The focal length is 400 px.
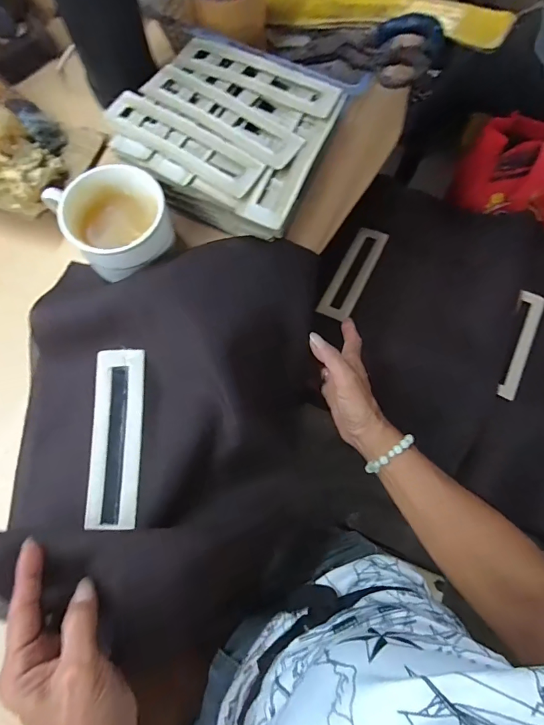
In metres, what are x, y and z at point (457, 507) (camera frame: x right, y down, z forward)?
(0.156, 0.122, 0.337)

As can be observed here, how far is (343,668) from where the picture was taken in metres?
0.206

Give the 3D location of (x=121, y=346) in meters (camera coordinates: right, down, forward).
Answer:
(-0.131, -0.013, 0.349)

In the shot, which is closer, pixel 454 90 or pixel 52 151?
pixel 52 151

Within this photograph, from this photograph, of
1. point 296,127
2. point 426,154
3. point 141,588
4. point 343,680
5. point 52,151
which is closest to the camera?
point 343,680

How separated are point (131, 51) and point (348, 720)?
1.801ft

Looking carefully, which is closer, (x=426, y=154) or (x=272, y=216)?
(x=272, y=216)

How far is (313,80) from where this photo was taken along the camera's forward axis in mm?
376

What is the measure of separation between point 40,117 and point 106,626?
0.451 meters

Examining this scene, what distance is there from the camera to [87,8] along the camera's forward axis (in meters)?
0.360

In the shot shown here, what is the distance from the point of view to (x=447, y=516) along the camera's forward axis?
1.111 ft

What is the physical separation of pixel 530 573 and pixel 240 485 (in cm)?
23.9

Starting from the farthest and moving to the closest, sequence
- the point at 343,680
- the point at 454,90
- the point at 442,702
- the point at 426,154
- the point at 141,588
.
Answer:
1. the point at 426,154
2. the point at 454,90
3. the point at 141,588
4. the point at 343,680
5. the point at 442,702

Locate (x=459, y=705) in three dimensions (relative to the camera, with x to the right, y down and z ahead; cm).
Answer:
(8.0, 14.6, 17.0)

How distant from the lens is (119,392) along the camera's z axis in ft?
1.134

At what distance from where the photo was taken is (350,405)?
0.369 metres

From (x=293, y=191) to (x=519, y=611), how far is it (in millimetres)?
372

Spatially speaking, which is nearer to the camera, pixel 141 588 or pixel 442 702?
pixel 442 702

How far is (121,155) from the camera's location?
0.357 meters

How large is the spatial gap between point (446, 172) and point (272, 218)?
49.5cm

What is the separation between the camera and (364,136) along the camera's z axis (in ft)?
1.533

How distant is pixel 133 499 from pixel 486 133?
2.234 ft

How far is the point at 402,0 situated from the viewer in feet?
1.309
